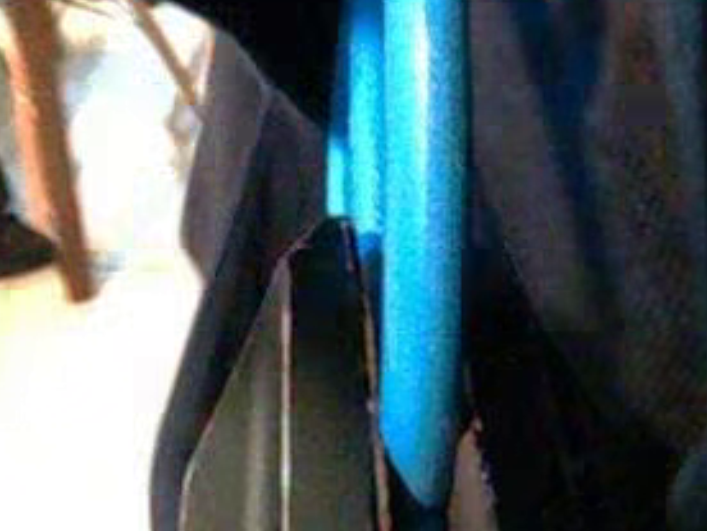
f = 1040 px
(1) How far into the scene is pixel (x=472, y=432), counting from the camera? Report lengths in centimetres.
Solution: 7.4 centimetres
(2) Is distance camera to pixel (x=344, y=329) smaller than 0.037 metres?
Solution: No
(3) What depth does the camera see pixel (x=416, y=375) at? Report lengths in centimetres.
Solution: 7.3 centimetres
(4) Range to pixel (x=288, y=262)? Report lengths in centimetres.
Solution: 9.0 centimetres
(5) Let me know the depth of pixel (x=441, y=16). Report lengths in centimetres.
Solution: 7.3 centimetres
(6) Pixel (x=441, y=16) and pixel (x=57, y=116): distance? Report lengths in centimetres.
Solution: 110.2 centimetres
